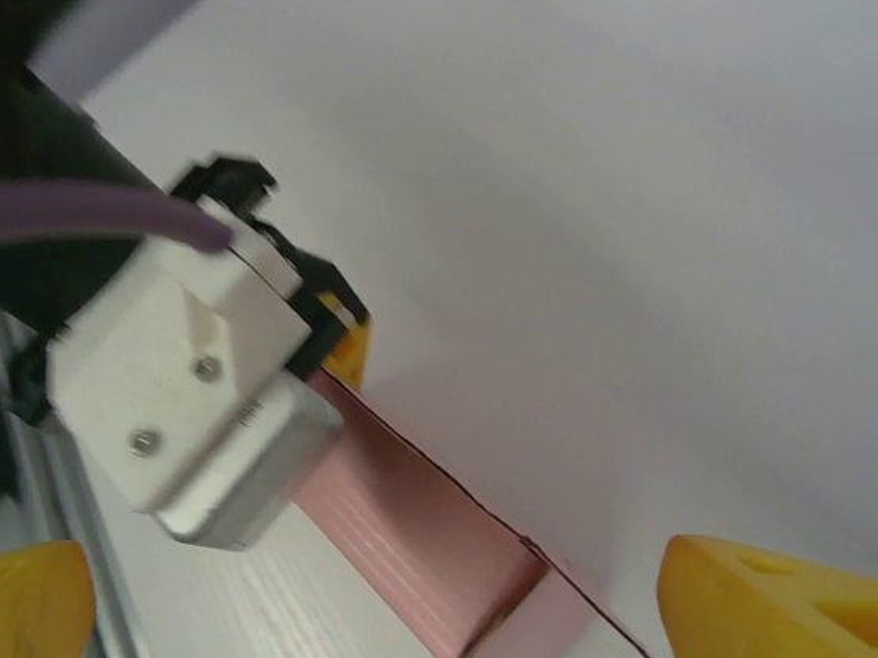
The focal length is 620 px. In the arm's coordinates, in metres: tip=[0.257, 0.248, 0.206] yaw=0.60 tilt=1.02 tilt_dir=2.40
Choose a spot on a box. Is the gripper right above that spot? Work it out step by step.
Box: at (416, 544)
Going straight down, the gripper lands at: (481, 620)
Offset right in the image ~ -0.016 m
Offset up in the image ~ 0.019 m
Image right, in the arm's axes = (cos(yaw), sin(yaw)) = (cos(0.60), sin(0.60)) = (0.825, 0.565)
Image up, in the arm's axes = (-sin(yaw), cos(yaw)) = (-0.565, 0.825)
Move = offset right * image right + offset up * image up = -0.016 * (0.825, 0.565) + 0.019 * (-0.565, 0.825) = (-0.024, 0.007) m
Goal = tip + move = (0.257, 0.248) + (-0.024, 0.007) = (0.233, 0.255) m
Distance to move = sqrt((-0.024)**2 + 0.007**2) = 0.025 m
Lined up (within 0.02 m)? 0.025 >= 0.02, so no
